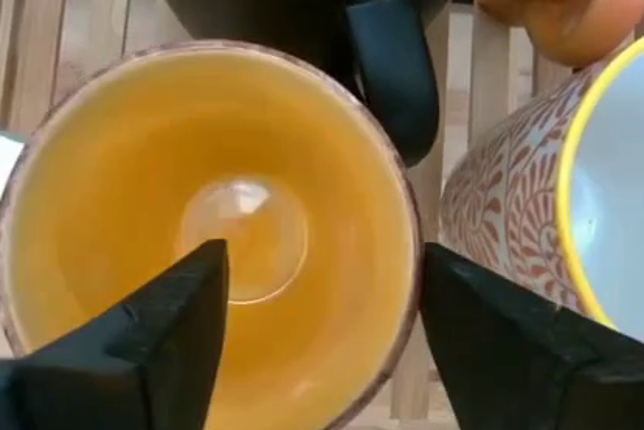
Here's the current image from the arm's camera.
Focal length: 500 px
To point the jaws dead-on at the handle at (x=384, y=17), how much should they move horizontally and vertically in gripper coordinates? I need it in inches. 0.5 inches to the right and 1.9 inches up
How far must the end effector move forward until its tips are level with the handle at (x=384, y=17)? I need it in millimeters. 22 millimeters
